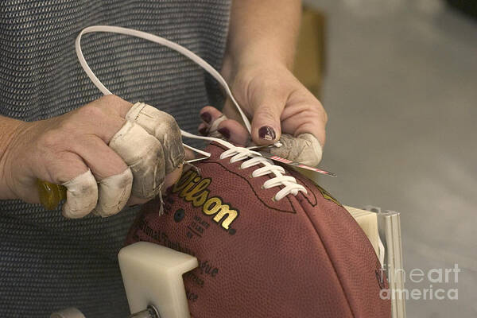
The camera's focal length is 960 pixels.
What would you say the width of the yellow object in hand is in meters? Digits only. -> 0.021
